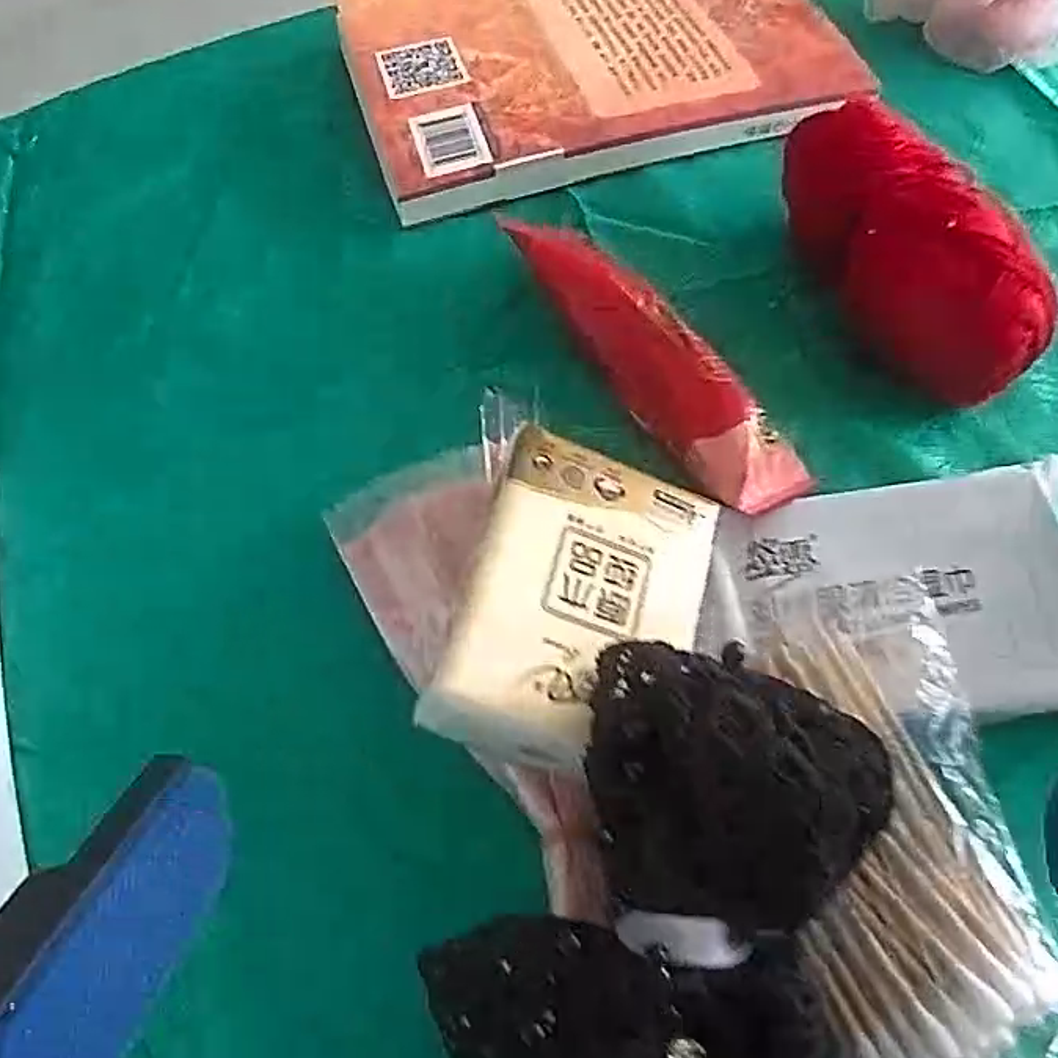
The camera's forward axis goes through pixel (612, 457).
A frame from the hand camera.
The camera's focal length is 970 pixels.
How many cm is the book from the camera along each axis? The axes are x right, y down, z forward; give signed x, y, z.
(-1.1, -17.5, 36.1)
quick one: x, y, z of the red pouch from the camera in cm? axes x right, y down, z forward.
(0.6, -3.5, 27.6)
